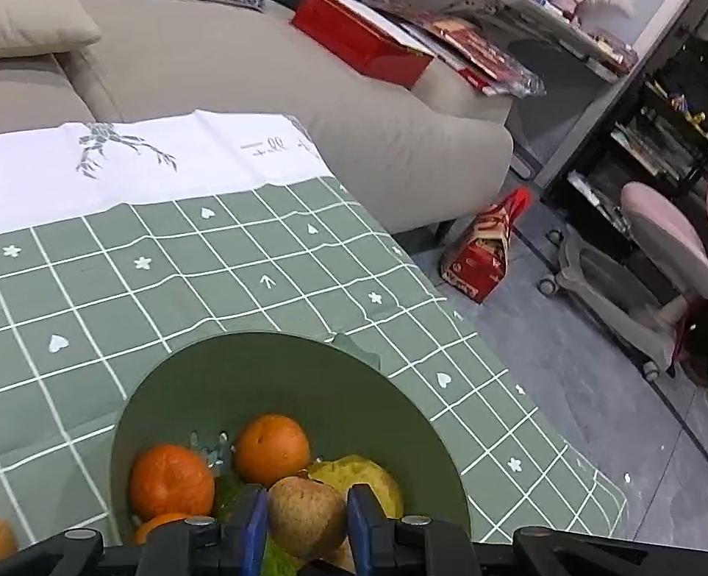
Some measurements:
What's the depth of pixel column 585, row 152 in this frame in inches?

Approx. 87.3 inches.

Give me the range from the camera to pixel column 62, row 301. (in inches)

Approx. 13.8 inches.

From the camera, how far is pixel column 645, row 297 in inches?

Approx. 71.2 inches.

